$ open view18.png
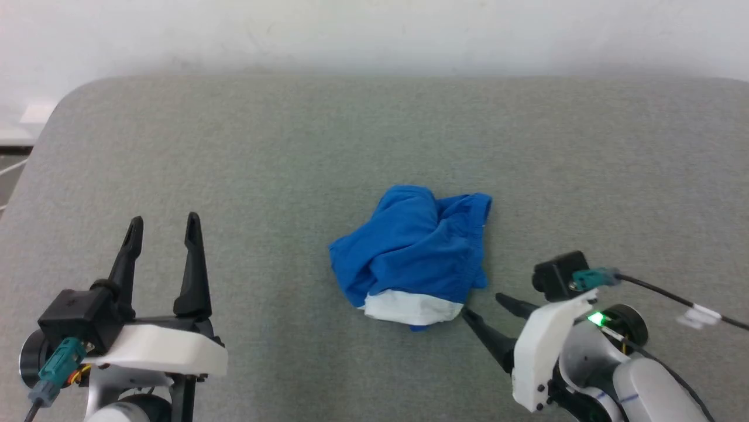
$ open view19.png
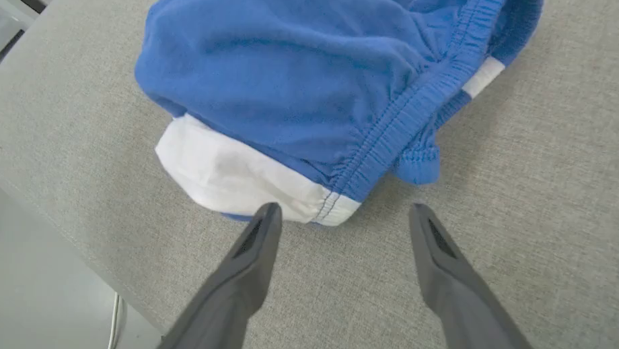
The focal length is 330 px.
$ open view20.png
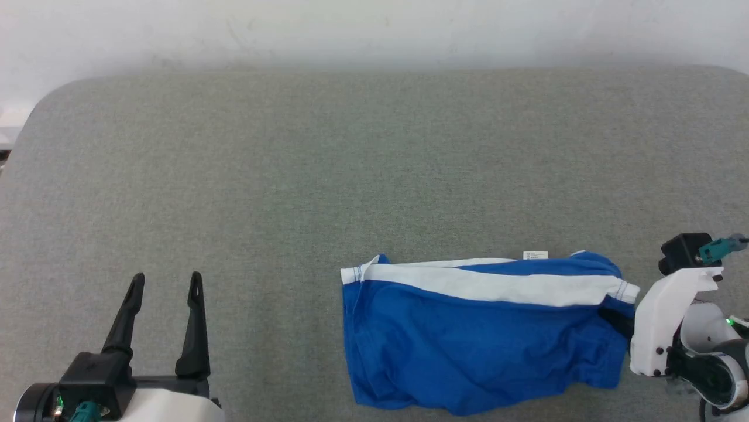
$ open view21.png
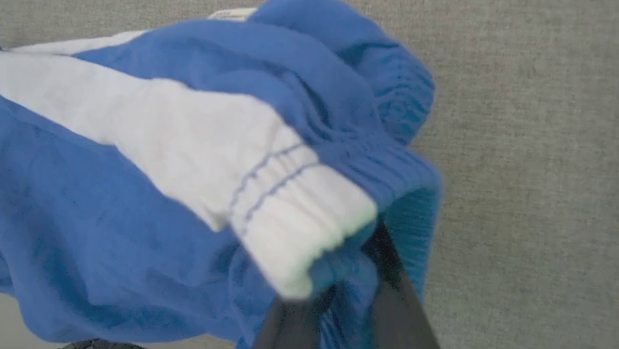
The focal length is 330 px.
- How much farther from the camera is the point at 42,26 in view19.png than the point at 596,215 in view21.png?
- 31.5 centimetres.
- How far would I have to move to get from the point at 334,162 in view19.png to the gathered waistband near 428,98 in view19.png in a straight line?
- 4.7 centimetres.
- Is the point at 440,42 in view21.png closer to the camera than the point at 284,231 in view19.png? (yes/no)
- Yes.
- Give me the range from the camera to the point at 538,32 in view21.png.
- 11.8 centimetres.
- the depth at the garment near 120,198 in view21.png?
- 15.3 centimetres.
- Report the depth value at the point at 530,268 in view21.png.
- 12.2 centimetres.
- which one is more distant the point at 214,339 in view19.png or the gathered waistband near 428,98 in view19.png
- The gathered waistband near 428,98 in view19.png.
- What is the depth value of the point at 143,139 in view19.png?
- 26.8 centimetres.
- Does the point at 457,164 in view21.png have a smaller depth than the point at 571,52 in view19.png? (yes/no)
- Yes.
